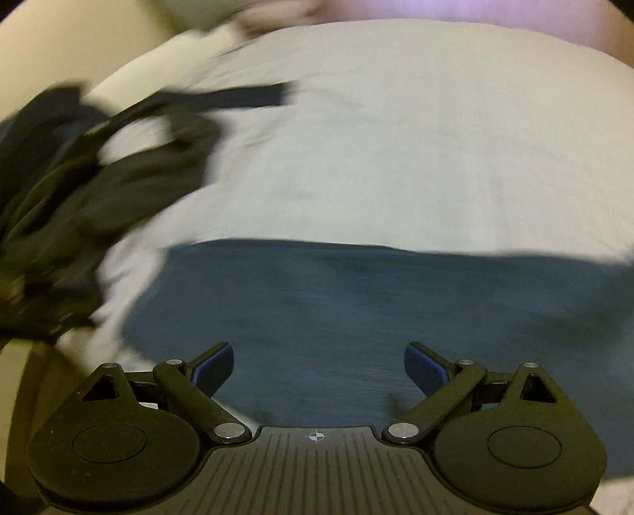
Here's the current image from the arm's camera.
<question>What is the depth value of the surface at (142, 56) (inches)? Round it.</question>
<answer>27 inches</answer>
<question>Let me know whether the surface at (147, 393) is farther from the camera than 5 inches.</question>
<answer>No</answer>
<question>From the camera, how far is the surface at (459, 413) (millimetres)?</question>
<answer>67 millimetres</answer>
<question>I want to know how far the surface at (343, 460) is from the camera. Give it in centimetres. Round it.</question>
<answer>5 centimetres</answer>
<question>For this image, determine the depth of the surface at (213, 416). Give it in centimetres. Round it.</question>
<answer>6 centimetres</answer>
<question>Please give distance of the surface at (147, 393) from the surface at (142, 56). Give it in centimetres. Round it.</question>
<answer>118 centimetres</answer>
